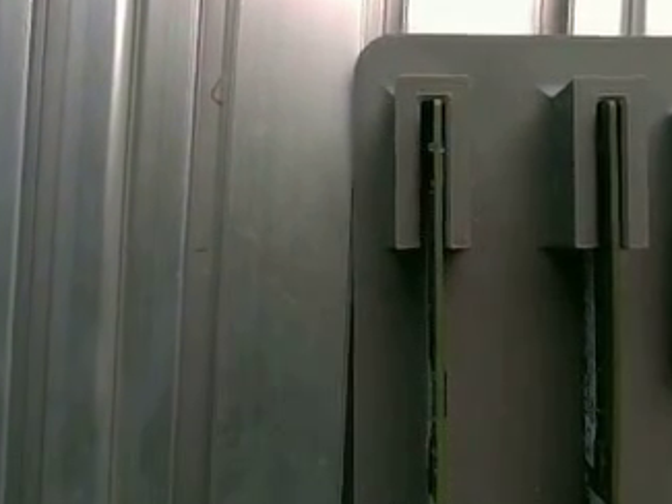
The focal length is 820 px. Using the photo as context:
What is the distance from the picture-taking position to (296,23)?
19.3 cm

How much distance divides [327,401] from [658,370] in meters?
0.077

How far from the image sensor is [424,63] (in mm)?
187

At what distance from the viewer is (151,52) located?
0.196 meters

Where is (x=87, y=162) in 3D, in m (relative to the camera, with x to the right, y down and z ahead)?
(-0.058, -0.021, 0.196)

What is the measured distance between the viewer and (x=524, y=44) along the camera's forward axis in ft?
0.611

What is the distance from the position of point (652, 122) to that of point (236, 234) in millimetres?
100

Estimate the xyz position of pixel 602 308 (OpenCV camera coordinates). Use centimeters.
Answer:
(5.6, 1.2, 16.6)

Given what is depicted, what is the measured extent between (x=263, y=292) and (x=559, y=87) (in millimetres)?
84

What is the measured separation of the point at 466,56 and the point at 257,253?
67 millimetres

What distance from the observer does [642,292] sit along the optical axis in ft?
0.597

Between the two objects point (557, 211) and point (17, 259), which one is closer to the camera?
point (557, 211)

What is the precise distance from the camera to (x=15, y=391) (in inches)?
7.75

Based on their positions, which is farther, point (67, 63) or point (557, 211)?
point (67, 63)

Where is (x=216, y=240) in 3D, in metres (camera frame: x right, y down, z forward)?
(-0.028, -0.003, 0.195)

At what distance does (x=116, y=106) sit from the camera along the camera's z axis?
19.6 cm

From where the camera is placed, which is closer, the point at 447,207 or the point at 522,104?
the point at 447,207

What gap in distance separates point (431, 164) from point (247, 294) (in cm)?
5.7

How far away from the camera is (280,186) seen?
7.60 inches

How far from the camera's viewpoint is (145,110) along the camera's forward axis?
0.643 ft

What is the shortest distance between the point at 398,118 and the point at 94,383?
95mm
